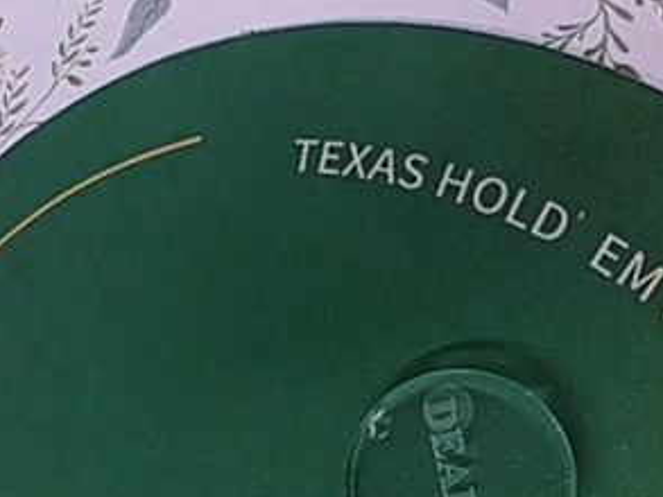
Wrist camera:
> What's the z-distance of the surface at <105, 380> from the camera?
24.4 centimetres
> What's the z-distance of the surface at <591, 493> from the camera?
17.8 centimetres
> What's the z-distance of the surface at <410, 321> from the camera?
20.8 centimetres
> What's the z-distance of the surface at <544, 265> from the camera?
19.8 centimetres
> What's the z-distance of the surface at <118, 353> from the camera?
24.5 centimetres
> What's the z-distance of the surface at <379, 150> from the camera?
22.6 centimetres
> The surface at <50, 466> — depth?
24.5 centimetres
